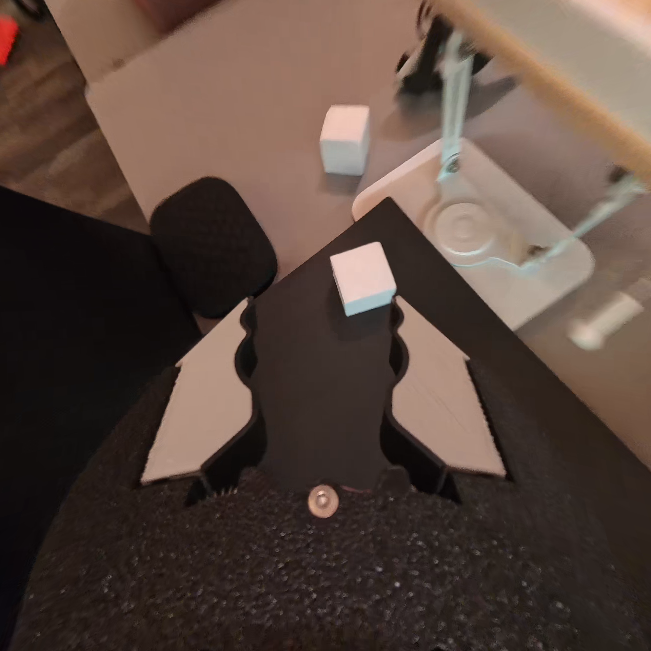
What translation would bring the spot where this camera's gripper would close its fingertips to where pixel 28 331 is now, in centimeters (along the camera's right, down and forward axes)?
(-21.5, 1.8, 4.6)

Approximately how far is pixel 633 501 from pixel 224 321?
1.161ft

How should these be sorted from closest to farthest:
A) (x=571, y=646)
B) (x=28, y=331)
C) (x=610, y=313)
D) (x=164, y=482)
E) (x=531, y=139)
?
(x=571, y=646)
(x=164, y=482)
(x=610, y=313)
(x=28, y=331)
(x=531, y=139)

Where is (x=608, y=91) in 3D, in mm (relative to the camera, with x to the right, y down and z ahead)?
(132, -109, 128)

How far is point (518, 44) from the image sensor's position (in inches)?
5.81

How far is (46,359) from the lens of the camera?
0.197m

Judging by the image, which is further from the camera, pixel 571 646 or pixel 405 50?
pixel 405 50

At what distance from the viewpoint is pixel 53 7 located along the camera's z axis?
58.2 cm

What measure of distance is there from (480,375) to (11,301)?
0.304 meters

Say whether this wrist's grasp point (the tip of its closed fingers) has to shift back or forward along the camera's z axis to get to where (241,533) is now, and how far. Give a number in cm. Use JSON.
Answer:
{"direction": "back", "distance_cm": 10.6}

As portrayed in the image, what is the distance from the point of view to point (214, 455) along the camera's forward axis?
2.48 inches

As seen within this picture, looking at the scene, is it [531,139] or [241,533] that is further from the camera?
[531,139]

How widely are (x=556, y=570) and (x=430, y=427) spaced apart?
0.101ft

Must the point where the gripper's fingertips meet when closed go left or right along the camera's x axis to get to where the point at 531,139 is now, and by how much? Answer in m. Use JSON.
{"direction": "right", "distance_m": 0.244}

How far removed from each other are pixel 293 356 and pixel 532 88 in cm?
26.2

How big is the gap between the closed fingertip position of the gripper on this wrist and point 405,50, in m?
0.445

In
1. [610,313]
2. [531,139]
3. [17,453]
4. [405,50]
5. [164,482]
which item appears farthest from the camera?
[405,50]

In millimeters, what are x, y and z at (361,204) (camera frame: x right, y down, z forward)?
(43, -146, 331)

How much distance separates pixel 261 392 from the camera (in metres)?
0.284

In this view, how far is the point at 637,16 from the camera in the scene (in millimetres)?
115

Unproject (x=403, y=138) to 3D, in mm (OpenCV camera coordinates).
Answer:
(100, -239, 348)

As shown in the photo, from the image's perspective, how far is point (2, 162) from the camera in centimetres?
162.6

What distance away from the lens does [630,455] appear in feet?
0.779

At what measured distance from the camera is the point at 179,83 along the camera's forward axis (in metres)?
0.426

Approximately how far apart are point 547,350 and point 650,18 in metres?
0.230

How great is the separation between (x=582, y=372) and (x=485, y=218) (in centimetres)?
18.0

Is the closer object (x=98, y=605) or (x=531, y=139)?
(x=98, y=605)
